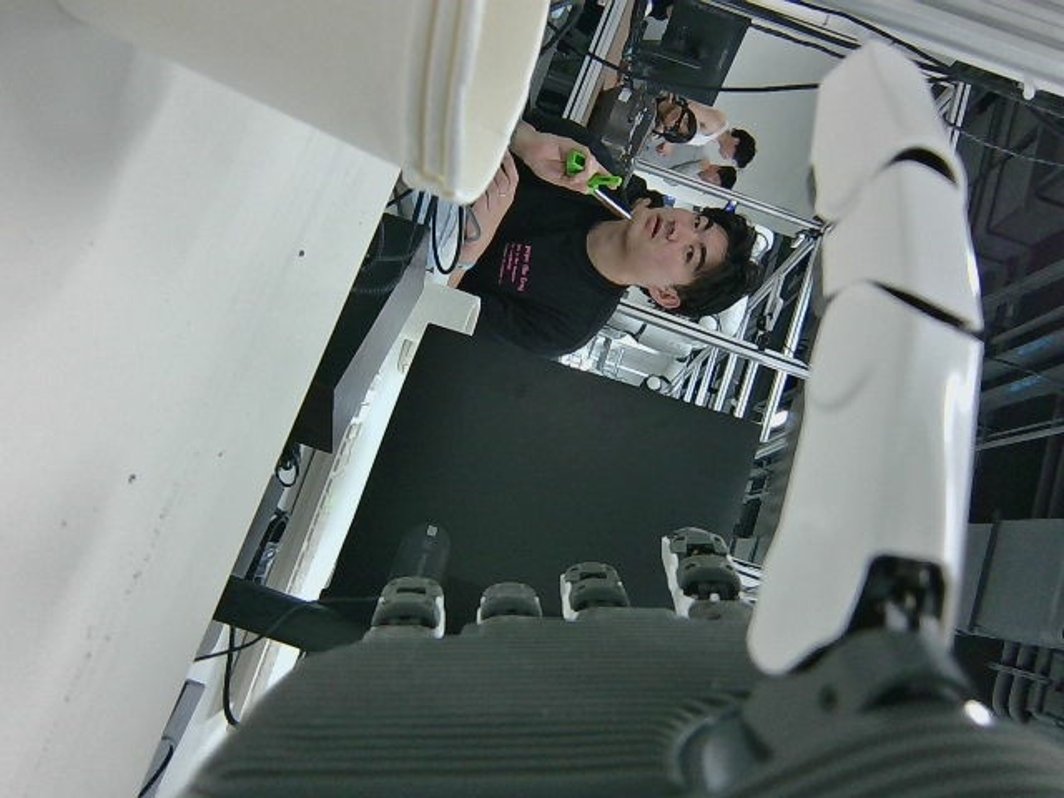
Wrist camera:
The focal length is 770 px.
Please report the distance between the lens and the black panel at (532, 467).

About 66.6 cm from the camera.

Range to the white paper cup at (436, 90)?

About 17.2 cm from the camera.

